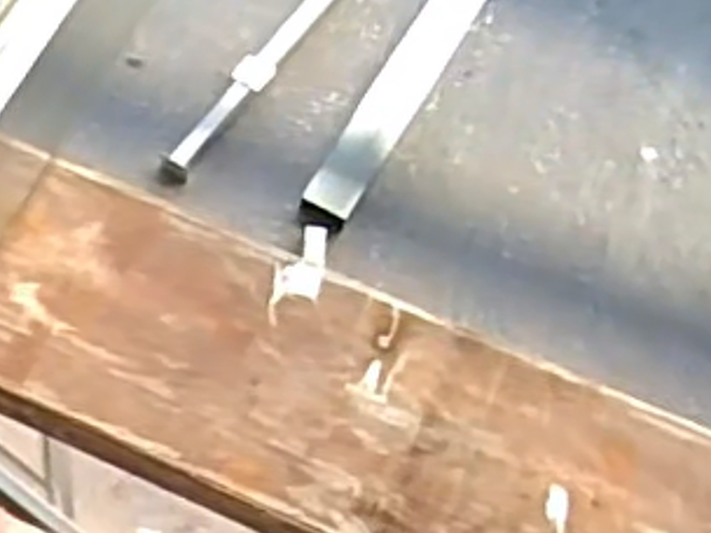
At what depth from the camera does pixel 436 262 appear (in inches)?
60.46

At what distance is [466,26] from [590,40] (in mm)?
163

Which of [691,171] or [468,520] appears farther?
[691,171]

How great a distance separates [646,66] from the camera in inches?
67.22

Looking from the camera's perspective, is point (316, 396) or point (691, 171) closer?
point (316, 396)

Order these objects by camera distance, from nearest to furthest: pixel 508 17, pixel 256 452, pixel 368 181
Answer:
pixel 256 452, pixel 368 181, pixel 508 17

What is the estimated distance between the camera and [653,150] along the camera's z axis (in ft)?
5.415

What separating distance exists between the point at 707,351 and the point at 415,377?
873mm

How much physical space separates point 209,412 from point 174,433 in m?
0.022

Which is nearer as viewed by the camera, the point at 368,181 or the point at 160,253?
the point at 160,253

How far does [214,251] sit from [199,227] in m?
0.021

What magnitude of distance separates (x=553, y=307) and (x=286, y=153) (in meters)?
0.360

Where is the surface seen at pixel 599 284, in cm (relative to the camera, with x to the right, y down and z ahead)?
(28.6, 2.0, 156.7)

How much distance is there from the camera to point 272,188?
1.527 metres

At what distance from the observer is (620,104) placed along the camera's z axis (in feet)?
5.490

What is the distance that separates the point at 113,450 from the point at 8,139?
186mm

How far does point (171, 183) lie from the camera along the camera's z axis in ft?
5.047

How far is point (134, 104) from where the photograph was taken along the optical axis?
1.571m

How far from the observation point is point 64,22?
2.364 ft

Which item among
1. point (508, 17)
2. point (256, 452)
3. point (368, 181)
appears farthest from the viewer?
point (508, 17)

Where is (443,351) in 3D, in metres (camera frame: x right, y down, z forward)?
(0.049, 0.048, 0.750)

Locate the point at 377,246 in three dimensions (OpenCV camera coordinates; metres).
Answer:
(0.025, -0.023, 1.522)

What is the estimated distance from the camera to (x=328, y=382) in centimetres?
73.5
